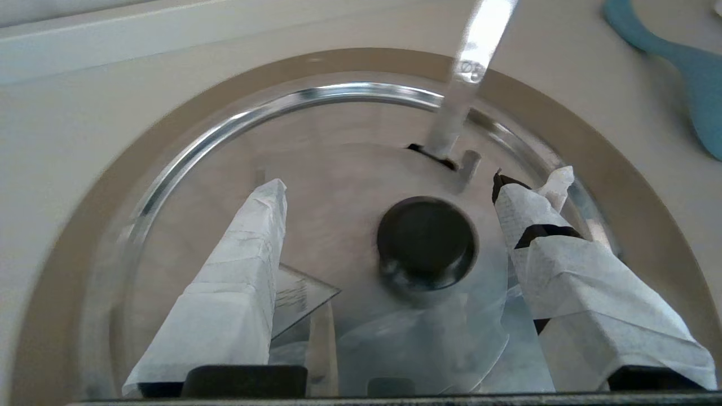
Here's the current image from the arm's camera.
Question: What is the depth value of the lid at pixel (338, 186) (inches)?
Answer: 7.7

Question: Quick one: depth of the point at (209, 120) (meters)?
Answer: 0.212

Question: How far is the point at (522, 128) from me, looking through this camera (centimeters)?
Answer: 20.7

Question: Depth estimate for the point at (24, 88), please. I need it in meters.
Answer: 0.244

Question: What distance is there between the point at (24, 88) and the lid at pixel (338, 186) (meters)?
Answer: 0.233

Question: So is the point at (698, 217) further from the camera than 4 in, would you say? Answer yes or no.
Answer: yes

